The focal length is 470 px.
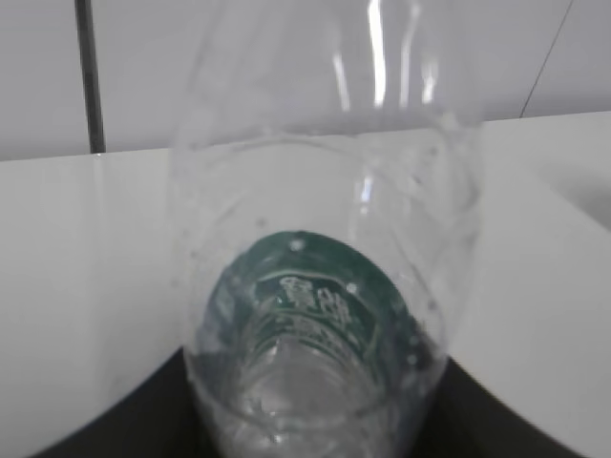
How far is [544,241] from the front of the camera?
0.286m

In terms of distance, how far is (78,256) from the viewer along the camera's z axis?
214 millimetres

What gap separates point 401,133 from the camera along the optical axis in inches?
15.47

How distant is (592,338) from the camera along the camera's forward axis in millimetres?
224

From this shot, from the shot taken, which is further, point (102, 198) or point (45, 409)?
point (102, 198)

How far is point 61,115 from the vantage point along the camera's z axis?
27.6 cm

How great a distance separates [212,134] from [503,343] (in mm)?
226

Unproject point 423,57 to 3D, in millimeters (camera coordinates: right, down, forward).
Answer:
(97, -129, 390)

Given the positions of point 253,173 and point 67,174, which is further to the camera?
point 253,173

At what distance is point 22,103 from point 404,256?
9.01 inches

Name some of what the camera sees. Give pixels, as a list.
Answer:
- Yibao mineral water [325, 239]

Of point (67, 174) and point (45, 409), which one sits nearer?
point (45, 409)

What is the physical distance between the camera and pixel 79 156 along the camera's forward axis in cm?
28.3

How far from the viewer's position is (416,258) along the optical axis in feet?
0.848

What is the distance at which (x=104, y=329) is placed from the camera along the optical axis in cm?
18.4

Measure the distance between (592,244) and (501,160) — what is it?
104 millimetres

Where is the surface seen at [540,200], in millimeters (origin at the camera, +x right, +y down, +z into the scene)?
(163, -9, 328)

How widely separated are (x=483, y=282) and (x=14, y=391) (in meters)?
0.210
